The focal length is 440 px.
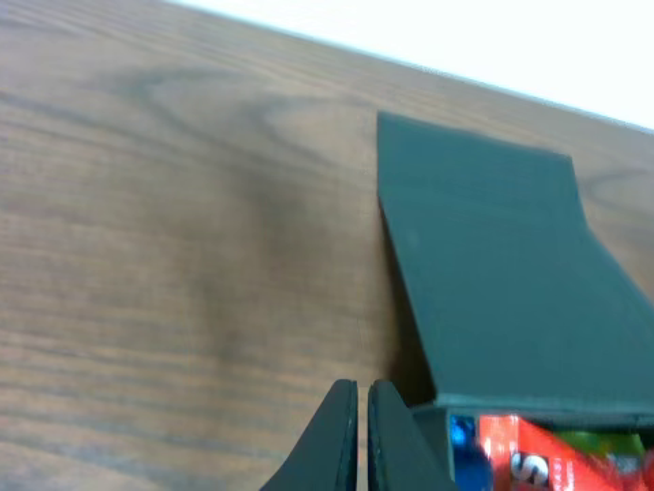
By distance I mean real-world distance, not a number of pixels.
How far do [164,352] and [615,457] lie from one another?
28.0 cm

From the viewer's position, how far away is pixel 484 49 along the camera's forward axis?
1.347 feet

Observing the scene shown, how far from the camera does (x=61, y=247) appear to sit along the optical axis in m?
0.267

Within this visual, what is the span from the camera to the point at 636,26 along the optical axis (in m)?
0.391

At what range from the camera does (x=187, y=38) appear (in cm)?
35.3

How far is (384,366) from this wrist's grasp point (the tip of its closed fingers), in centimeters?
19.8

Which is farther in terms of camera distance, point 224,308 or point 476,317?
point 224,308

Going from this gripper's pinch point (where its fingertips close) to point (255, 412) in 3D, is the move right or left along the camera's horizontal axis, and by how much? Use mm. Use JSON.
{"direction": "left", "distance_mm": 47}

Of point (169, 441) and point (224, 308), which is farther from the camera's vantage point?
point (224, 308)

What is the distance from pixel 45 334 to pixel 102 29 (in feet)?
0.742

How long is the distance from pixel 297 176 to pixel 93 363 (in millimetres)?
174

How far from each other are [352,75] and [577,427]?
31.6 cm

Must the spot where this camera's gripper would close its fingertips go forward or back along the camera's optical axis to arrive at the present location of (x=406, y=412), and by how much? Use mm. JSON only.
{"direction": "back", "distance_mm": 19}

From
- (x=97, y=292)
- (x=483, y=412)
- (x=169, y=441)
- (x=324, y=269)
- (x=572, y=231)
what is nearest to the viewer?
(x=483, y=412)

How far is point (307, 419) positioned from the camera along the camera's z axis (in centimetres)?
26.1

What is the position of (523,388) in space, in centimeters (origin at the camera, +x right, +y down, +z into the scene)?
(10.0, 7.2, 21.7)

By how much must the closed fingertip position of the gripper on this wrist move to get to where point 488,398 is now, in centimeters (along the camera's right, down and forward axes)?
(7.2, 4.0, 11.3)

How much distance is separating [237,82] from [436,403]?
27.5 cm

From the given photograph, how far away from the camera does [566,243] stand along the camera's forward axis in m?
0.354

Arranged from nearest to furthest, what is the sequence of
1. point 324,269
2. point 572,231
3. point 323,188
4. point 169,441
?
point 169,441 → point 324,269 → point 323,188 → point 572,231

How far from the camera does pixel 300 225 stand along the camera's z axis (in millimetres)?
311

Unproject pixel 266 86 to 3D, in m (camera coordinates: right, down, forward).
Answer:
(-0.047, -0.125, 0.354)

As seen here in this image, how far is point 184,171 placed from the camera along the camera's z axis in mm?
307

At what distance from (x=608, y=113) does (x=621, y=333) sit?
307mm

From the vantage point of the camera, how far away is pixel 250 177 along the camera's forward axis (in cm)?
31.7

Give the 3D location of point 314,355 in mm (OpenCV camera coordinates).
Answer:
(-8, 68, 277)

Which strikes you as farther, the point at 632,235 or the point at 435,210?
the point at 632,235
